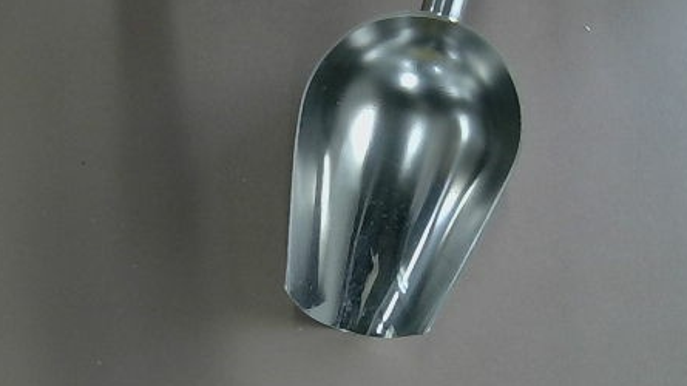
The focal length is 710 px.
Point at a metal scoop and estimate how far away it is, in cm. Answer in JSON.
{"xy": [409, 125], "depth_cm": 32.4}
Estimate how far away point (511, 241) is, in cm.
35.2
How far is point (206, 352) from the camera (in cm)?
34.9
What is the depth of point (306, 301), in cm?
33.3
